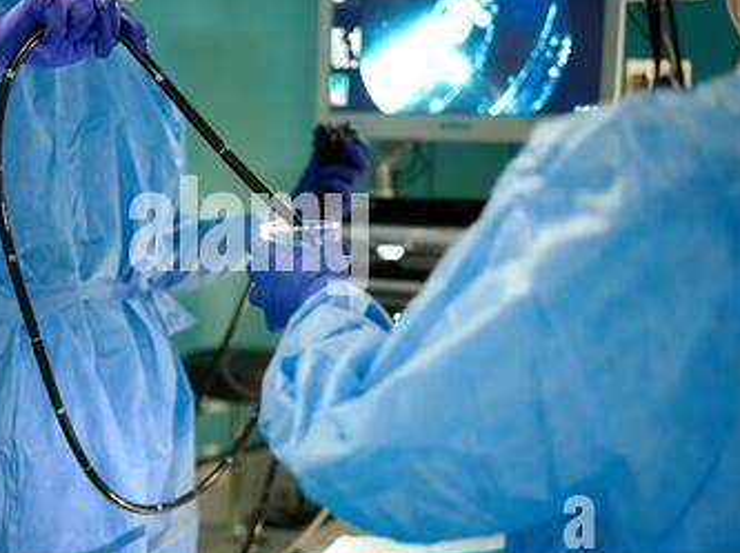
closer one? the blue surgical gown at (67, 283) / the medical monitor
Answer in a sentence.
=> Looking at the blue surgical gown at (67, 283) and the medical monitor, the camera sits closer to the blue surgical gown.
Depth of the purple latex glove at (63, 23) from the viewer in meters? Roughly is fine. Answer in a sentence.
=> The purple latex glove at (63, 23) has a depth from the camera of 2.0 metres.
